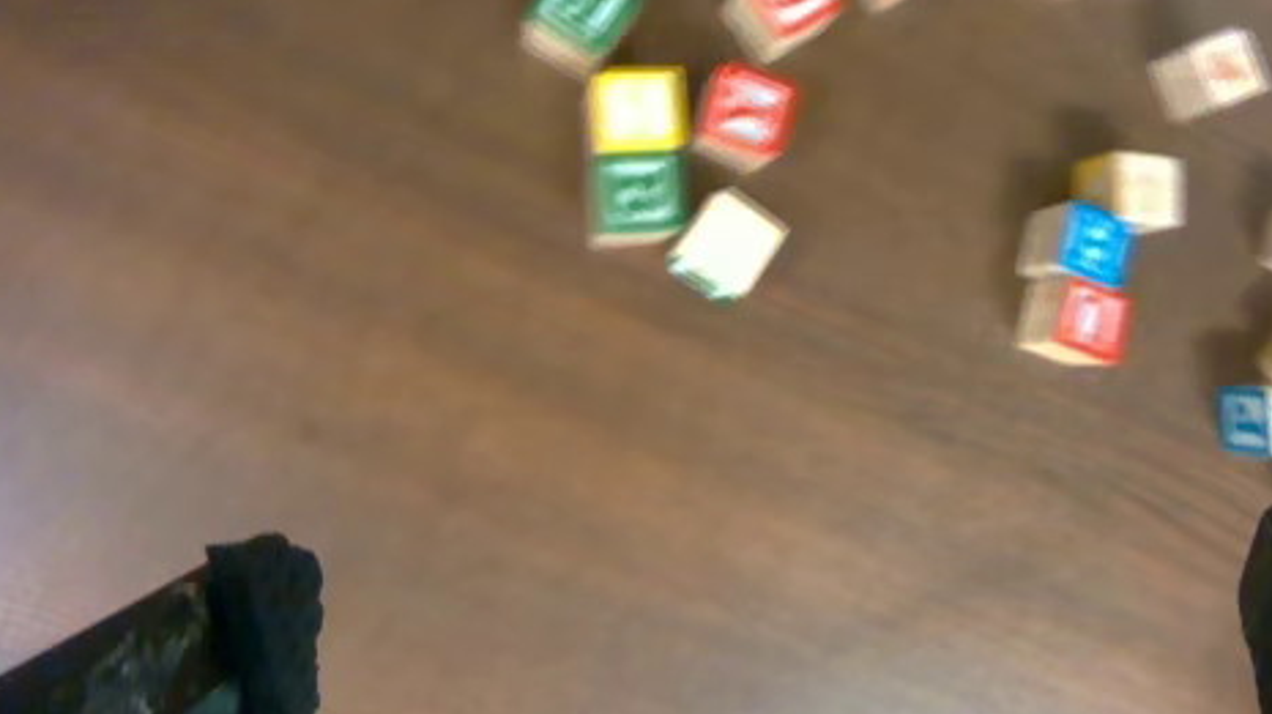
**Teleop here, how wide is the red cube located at (748, 99) so I can set the jaws (cm)? No need to be exact.**
~3 centimetres

**If I'm looking through this camera, how far away is the red cube located at (748, 99) (cm)? No need to be exact.**
~34 centimetres

**Compute the depth of the yellow cube located at (633, 91) in camera coordinates. Use cm. No need to be exact.**
~33 centimetres

**Jaw opening for the yellow cube located at (633, 91) (cm)? No need to be exact.**
~4 centimetres

